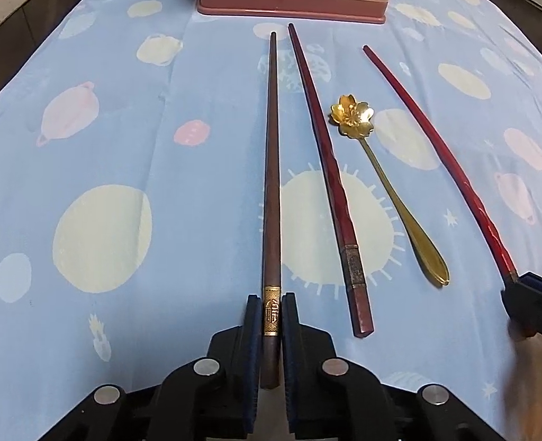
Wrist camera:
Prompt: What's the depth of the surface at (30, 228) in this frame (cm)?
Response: 13.1 cm.

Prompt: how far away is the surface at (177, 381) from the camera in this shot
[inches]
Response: 2.7 in.

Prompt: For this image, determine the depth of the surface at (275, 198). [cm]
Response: 15.2 cm.

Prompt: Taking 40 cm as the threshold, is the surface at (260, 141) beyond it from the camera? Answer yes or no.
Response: No.

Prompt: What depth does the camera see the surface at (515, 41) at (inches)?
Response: 13.5 in.

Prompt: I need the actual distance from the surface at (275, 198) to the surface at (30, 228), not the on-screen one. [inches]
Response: 4.9 in.

